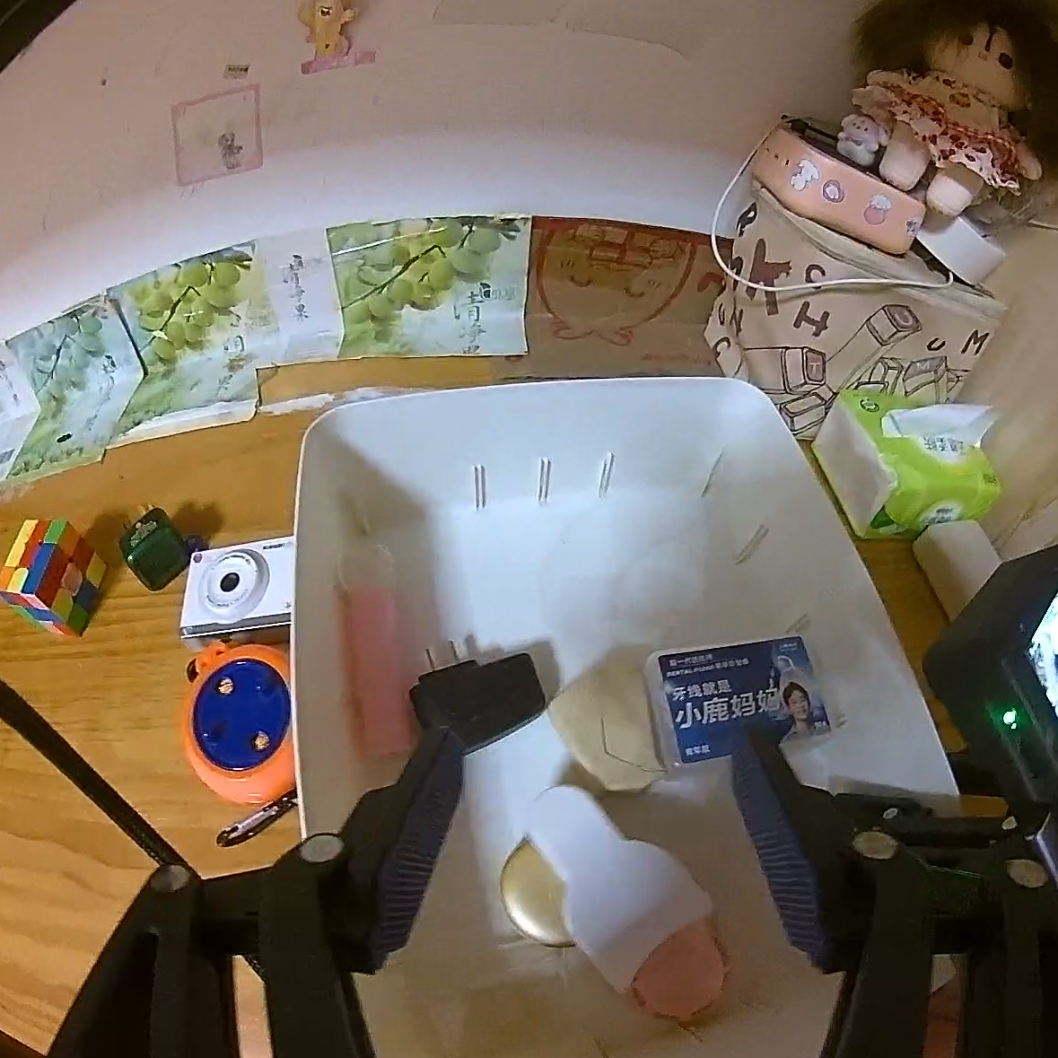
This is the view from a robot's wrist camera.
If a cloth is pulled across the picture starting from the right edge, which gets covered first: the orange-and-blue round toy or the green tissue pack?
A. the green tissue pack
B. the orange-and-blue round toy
A.
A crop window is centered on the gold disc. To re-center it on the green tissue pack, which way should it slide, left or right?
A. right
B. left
A.
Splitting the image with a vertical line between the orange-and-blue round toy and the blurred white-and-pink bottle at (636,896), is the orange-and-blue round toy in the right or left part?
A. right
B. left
B.
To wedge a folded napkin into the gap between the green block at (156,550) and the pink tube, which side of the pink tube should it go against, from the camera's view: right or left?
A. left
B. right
A.
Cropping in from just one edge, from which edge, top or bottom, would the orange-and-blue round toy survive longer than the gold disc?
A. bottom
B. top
A.
